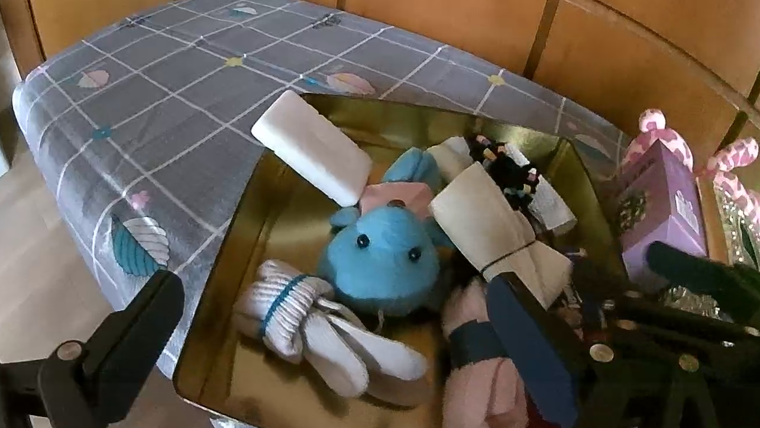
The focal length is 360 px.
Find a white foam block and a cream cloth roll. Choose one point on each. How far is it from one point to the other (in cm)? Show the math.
White foam block: pixel (315, 144), depth ~ 27.5 cm
Cream cloth roll: pixel (479, 220), depth ~ 21.5 cm
Difference across the image ~ 11.7 cm
Depth difference = 27.5 - 21.5 = 6.0 cm
Total distance = sqrt(difference across the image**2 + depth difference**2) = sqrt(11.7**2 + 6.0**2) = 13.1 cm
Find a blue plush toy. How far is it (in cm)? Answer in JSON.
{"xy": [380, 263], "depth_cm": 19.9}
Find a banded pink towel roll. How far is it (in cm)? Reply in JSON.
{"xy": [479, 375], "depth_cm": 15.9}
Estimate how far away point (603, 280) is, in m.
0.126
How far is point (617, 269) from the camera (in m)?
0.200
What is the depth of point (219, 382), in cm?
18.2
